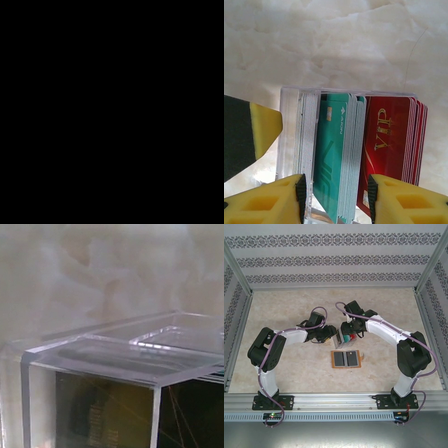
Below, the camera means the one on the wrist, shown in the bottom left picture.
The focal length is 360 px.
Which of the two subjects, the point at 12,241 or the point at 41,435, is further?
the point at 41,435

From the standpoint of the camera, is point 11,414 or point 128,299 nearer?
point 11,414

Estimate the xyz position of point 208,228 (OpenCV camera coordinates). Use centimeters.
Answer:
(4.6, -5.2, 17.7)

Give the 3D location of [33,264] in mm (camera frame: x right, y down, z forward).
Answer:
(-24, -22, 107)

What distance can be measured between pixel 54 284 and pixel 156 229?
0.056m

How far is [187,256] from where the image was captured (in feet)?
0.554

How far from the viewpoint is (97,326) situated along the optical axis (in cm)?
13.3

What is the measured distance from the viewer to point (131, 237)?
138 mm

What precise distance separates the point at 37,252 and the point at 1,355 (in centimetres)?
3.3

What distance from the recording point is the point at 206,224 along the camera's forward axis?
175 millimetres

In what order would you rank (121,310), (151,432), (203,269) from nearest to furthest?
(151,432)
(121,310)
(203,269)

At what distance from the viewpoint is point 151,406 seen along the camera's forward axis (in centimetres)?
8.9

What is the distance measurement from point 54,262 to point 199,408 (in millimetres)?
62

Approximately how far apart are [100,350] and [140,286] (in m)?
0.042

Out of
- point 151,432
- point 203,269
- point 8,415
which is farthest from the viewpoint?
point 203,269

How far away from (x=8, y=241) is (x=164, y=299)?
83 millimetres

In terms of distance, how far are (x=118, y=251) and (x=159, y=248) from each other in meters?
0.026

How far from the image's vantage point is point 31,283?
10.8 centimetres

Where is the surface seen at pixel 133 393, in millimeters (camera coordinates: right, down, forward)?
(5, 15, 92)

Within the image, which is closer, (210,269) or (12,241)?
(12,241)

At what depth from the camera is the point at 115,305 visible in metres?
0.138

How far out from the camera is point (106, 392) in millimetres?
98

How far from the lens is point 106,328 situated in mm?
137
